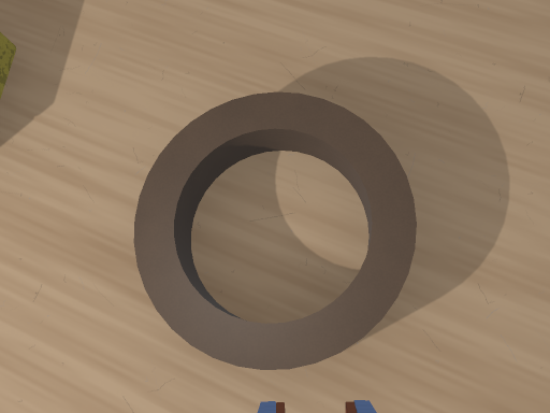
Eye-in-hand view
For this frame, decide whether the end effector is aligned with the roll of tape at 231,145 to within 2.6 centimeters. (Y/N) N
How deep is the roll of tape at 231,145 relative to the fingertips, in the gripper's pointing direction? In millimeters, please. Still 103 millimeters.
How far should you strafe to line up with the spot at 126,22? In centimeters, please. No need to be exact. 8 centimeters left to line up with the spot at 126,22.
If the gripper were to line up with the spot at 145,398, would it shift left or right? The answer is left.
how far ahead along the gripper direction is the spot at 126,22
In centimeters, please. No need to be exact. Approximately 16 centimeters.
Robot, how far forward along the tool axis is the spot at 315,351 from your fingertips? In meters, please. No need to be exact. 0.05 meters from the fingertips.
